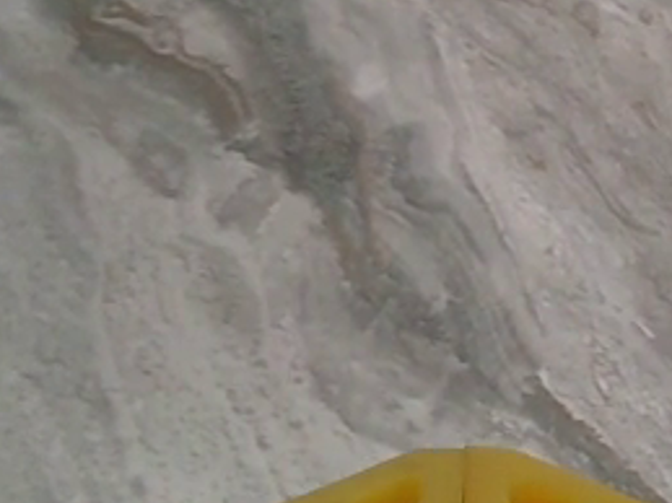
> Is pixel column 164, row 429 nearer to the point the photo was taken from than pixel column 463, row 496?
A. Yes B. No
B
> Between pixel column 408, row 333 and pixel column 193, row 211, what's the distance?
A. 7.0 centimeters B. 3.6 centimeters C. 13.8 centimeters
A
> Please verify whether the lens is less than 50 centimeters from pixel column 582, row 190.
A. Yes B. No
A
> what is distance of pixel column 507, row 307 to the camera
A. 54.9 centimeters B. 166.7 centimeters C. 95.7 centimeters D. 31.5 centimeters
D
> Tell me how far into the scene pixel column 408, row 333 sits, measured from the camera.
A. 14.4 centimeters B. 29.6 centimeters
B
